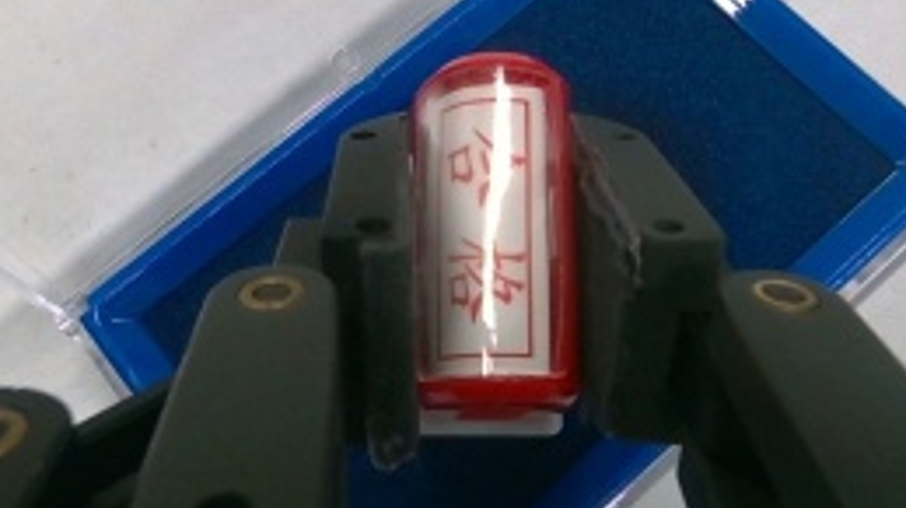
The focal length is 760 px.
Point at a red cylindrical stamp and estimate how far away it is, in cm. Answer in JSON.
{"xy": [491, 124], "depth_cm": 10.3}
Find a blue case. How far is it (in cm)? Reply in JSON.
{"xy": [694, 61], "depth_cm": 13.6}
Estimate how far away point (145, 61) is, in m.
0.162
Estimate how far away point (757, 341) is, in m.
0.072
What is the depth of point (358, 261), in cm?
8.4
